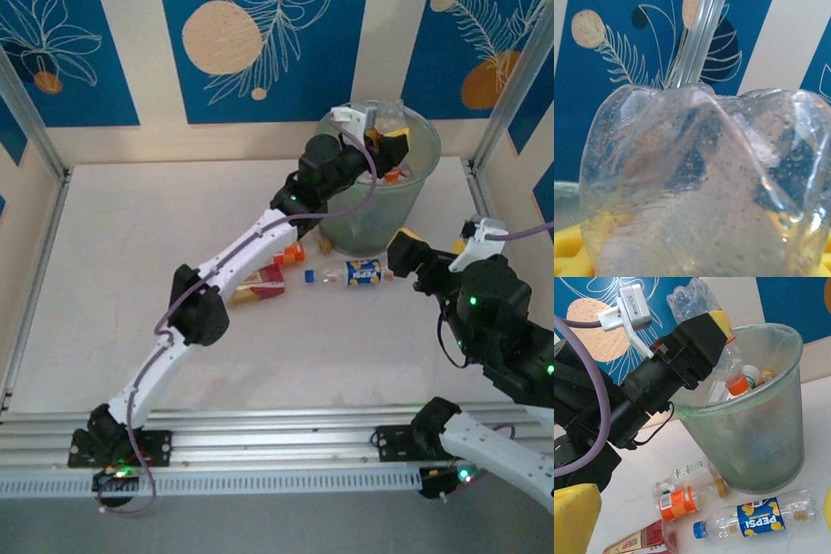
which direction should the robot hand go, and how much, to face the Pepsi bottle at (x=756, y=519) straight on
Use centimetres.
right by 8.2 cm, down by 27.2 cm
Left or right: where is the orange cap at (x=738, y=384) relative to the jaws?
right
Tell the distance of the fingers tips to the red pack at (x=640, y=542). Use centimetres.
42.8 cm
